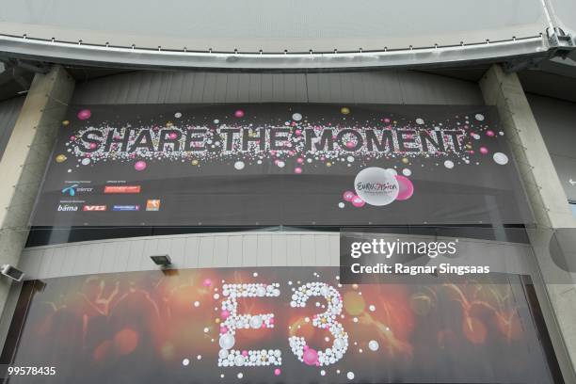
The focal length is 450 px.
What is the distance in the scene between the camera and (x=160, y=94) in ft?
23.7

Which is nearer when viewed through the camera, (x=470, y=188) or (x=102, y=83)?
(x=470, y=188)

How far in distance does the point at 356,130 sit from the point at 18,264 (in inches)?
196

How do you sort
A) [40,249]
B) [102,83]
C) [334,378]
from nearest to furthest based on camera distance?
1. [334,378]
2. [40,249]
3. [102,83]

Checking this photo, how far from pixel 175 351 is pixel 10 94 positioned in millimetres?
5886

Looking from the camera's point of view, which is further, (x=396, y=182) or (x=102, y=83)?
(x=102, y=83)

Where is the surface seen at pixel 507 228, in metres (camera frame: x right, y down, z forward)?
(2.93, 0.48, 5.95)

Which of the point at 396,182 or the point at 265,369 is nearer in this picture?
the point at 265,369

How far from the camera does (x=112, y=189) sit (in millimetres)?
5875

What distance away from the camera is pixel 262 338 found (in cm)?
515

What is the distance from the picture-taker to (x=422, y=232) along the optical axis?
19.4 feet

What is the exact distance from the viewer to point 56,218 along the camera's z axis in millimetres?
5691

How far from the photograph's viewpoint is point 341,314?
5.32 m

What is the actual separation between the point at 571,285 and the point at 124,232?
5705mm

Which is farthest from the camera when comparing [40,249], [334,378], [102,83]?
[102,83]

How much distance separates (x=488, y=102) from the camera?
7344 millimetres

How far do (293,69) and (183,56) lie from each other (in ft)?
5.11

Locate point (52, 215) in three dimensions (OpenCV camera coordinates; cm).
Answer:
(-303, 30, 572)

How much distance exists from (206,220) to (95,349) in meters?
1.95

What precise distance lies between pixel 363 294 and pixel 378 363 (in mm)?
814

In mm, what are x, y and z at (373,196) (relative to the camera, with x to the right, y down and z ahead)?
(1121, 56, 5863)

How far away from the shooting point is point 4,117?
7.93m

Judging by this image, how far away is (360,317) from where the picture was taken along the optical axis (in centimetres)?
530
